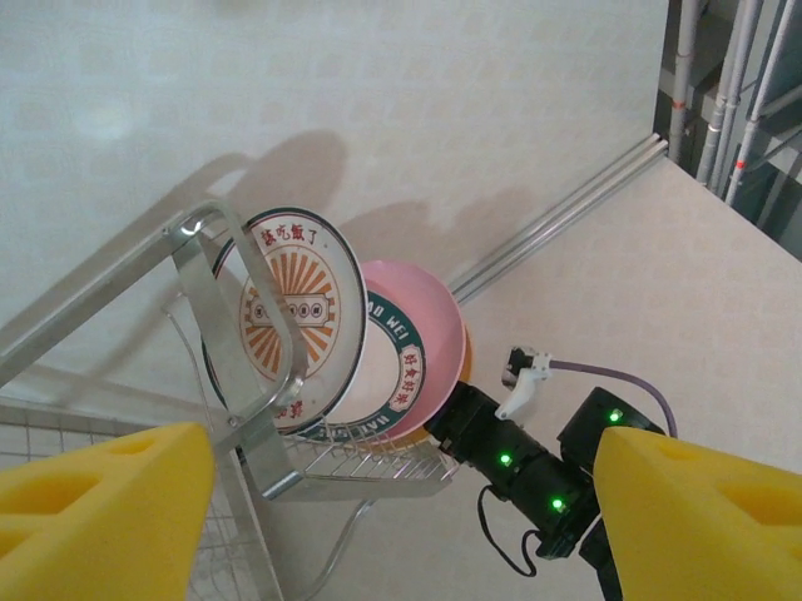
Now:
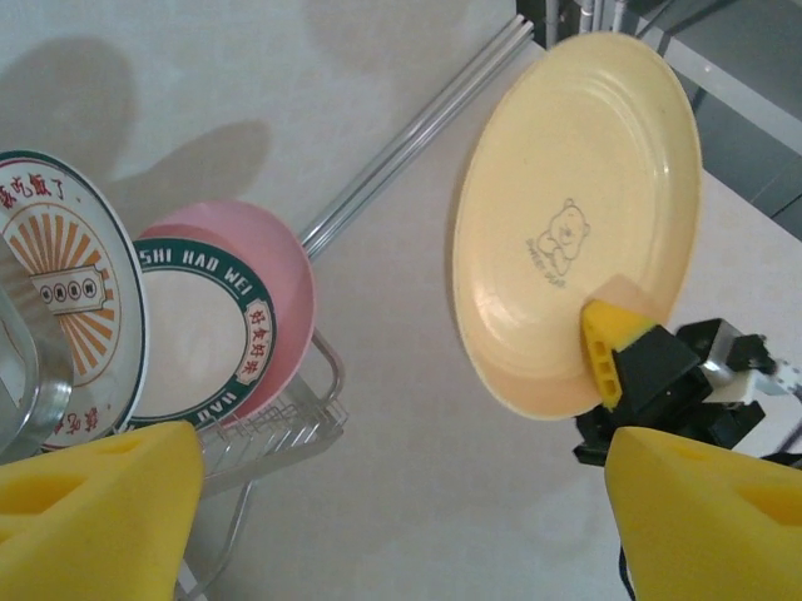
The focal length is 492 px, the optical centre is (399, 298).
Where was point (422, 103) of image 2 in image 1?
[556, 200]
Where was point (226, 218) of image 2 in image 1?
[395, 275]
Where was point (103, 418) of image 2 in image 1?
[307, 410]
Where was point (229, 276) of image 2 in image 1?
[391, 322]
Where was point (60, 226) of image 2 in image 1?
[304, 262]
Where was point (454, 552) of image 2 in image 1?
out of view
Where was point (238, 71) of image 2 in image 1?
[419, 162]
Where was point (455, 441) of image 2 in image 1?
hidden
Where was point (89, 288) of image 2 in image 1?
[316, 310]
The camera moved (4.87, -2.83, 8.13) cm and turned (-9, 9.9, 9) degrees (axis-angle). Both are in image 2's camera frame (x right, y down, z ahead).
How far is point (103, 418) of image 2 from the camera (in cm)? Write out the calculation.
In image 1: (307, 410)
Lens distortion: small
With the camera's turn undone = (307, 410) rotated by (9, -9.9, -9) degrees = (232, 354)
Shift in x = 232 - 103 = 129 px
Pixels from centre = 232 - 399 = -167 px
Depth = (focal length × move right - pixels from centre × move ahead) / shift = (492 × 4.87 - (-167) × 8.13) / 129 = (2396.04 - (-1357.71)) / 129 = 3753.75 / 129 = 29.1 cm
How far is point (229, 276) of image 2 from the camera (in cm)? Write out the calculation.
In image 1: (391, 322)
Lens distortion: small
With the camera's turn undone = (391, 322) rotated by (9, -9.9, -9) degrees = (303, 252)
Shift in x = 303 - 229 = 74 px
Pixels from centre = 303 - 399 = -96 px
Depth = (focal length × move right - pixels from centre × move ahead) / shift = (492 × 4.87 - (-96) × 8.13) / 74 = (2396.04 - (-780.48)) / 74 = 3176.52 / 74 = 42.9 cm
